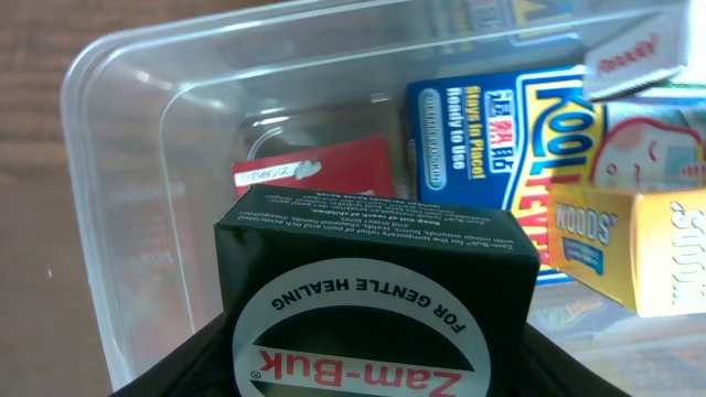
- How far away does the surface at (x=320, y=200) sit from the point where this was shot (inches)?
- 3.2 in
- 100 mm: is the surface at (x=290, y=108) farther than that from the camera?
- yes
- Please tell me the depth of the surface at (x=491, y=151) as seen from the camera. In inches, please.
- 6.6 in
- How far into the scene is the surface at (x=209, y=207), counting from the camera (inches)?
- 7.8 in
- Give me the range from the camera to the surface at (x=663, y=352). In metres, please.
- 0.203 m
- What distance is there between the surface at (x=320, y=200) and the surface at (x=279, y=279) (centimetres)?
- 2.0 cm
